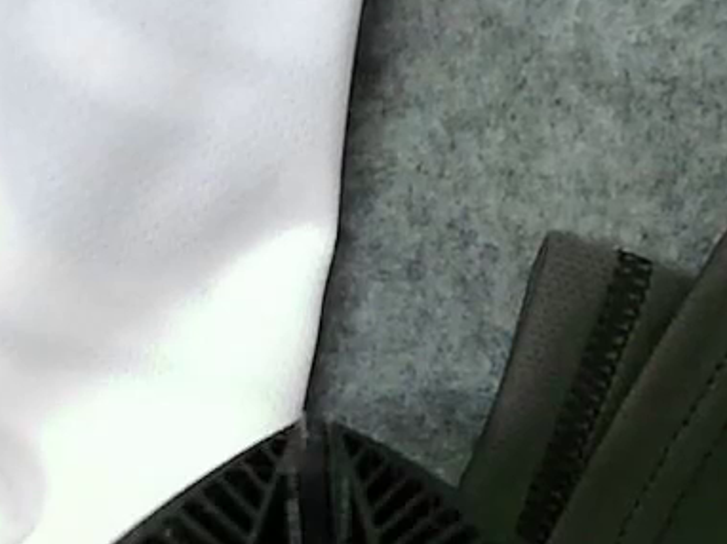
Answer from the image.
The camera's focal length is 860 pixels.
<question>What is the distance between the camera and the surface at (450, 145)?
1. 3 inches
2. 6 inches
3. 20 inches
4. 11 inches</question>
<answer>2. 6 inches</answer>
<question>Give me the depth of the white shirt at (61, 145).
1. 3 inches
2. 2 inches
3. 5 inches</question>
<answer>3. 5 inches</answer>
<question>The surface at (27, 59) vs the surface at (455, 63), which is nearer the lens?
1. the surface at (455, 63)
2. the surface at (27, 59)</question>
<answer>2. the surface at (27, 59)</answer>
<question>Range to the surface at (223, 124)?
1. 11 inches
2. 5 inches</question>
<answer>2. 5 inches</answer>
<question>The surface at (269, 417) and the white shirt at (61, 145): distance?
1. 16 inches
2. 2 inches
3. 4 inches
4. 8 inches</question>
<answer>2. 2 inches</answer>
